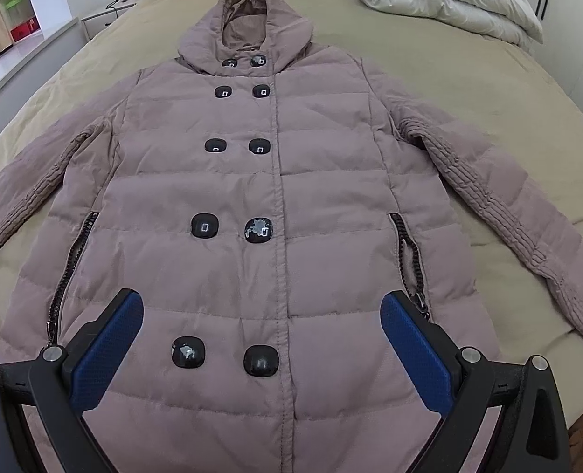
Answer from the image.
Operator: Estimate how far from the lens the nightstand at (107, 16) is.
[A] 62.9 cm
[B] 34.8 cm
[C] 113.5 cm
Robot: [C] 113.5 cm
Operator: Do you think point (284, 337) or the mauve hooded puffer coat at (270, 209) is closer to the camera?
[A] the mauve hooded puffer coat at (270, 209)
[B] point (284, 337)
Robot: [B] point (284, 337)
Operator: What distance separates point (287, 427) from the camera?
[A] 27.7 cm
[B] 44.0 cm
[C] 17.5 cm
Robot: [C] 17.5 cm
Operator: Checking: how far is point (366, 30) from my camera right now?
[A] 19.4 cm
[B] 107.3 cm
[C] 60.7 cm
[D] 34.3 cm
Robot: [C] 60.7 cm
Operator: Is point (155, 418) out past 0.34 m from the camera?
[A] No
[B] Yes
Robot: [A] No
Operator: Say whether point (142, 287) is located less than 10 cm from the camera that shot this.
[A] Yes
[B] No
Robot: [B] No
